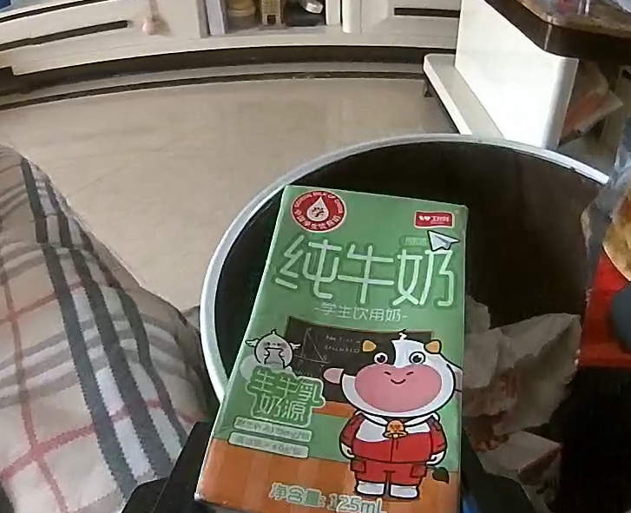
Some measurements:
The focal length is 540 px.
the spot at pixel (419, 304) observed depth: 11.4 centimeters
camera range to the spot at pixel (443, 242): 12.4 centimeters
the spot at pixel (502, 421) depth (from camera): 27.2 centimeters
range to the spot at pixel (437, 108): 140.6 centimeters
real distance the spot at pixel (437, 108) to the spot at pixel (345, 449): 142.5 centimeters
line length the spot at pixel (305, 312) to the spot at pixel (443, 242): 3.7 centimeters
